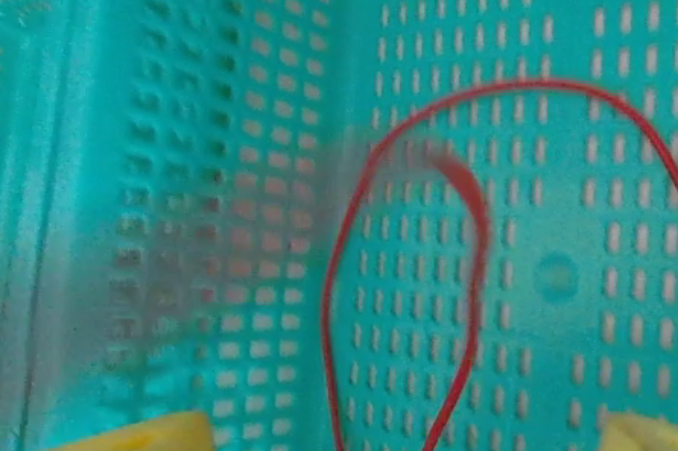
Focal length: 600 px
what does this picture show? a close-up view into a teal plastic basket with slotted holes, with a thin red cord looping across it and two yellow gripper tips at the bottom edge.
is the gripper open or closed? open
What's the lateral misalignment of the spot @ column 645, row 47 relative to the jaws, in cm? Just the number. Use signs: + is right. 8
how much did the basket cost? can't tell from the photo
